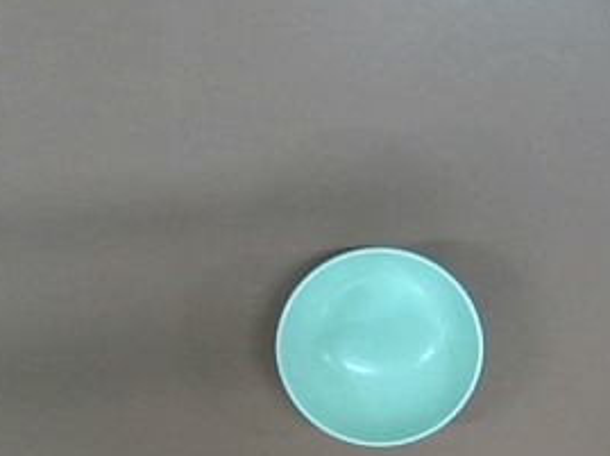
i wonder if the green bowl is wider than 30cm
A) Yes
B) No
B)
